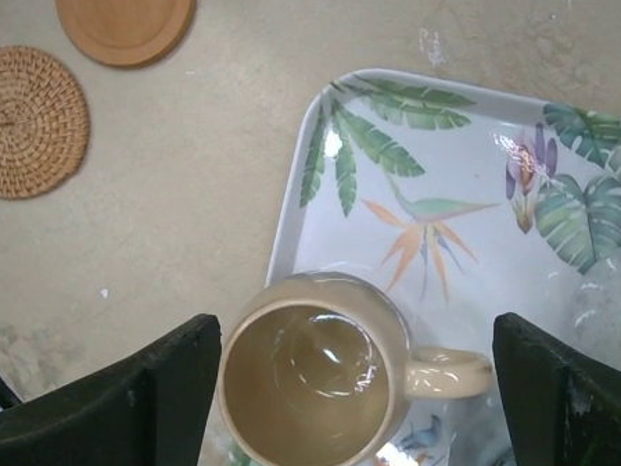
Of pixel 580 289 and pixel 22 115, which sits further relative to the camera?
pixel 22 115

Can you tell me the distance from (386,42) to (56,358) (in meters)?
0.298

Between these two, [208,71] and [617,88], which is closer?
[617,88]

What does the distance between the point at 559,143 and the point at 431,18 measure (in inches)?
4.20

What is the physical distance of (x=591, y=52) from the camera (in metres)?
0.312

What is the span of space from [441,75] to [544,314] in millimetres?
156

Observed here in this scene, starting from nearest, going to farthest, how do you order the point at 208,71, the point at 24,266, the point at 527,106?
the point at 527,106
the point at 208,71
the point at 24,266

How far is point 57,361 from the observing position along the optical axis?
0.376 metres

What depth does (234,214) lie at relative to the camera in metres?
0.352

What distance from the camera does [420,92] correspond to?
0.319m

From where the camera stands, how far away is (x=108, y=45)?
1.179 feet

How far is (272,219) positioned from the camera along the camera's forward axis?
0.348 meters

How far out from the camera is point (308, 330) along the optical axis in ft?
1.050

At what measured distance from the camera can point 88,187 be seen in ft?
1.214

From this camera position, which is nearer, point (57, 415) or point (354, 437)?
point (57, 415)

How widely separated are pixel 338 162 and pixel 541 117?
0.121 m

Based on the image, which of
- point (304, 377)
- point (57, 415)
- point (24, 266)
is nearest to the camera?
point (57, 415)

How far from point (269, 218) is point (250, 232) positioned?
15 mm

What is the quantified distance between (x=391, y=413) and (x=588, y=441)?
0.165m

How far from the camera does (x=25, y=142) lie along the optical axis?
37.2 centimetres

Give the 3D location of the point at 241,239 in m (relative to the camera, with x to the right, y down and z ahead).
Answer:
(-0.043, 0.004, 0.351)

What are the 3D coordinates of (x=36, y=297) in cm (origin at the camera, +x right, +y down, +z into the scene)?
(-18.3, 4.4, 37.8)

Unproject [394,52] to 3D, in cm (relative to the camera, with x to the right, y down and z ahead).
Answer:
(5.1, -10.9, 33.3)
